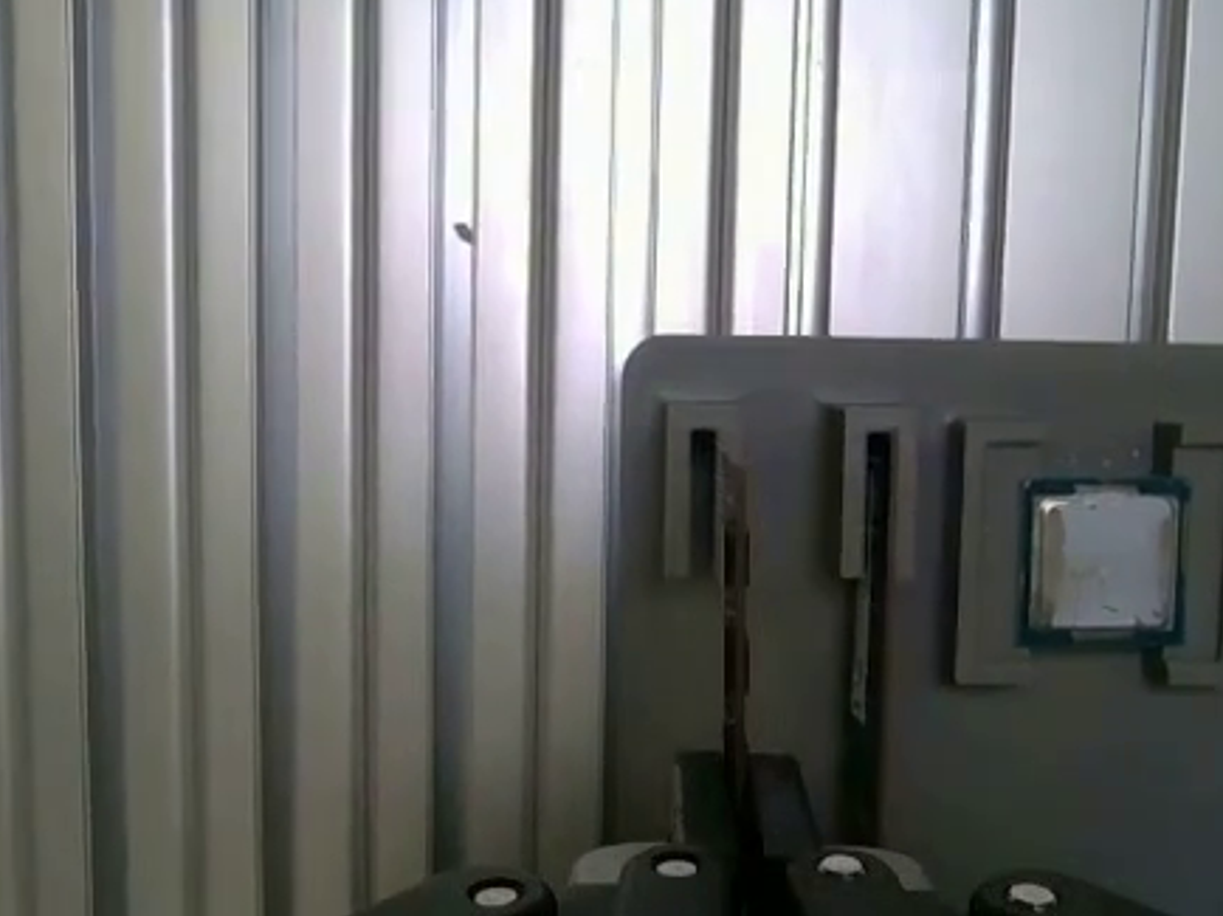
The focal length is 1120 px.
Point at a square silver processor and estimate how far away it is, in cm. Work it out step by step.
Location: (1106, 539)
Endpoints: (1029, 562), (1179, 562)
Span in the image = 1179 - 1029 = 150 px
Real span: about 3.3 cm
Depth = focal length * real span / span in the image = 1120 * 3.3 / 150 = 24.6 cm
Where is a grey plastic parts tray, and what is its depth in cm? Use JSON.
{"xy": [1162, 773], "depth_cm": 25.5}
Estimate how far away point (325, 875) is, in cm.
26.0
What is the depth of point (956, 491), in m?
0.24
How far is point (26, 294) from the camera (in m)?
0.25
